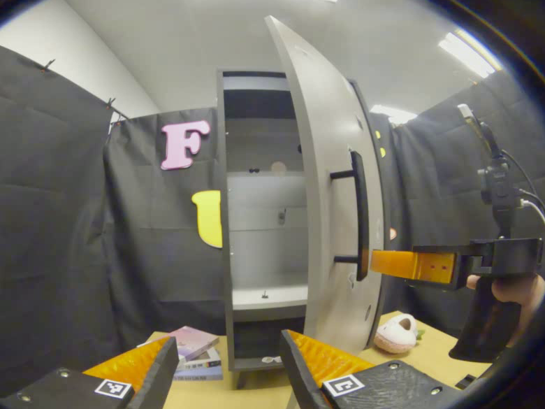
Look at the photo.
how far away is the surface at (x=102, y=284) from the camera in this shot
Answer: about 83.6 cm
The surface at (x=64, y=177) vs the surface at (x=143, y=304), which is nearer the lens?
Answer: the surface at (x=64, y=177)
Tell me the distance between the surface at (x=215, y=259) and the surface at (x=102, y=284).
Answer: about 64.2 cm
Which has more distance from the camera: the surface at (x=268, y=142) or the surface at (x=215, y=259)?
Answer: the surface at (x=215, y=259)
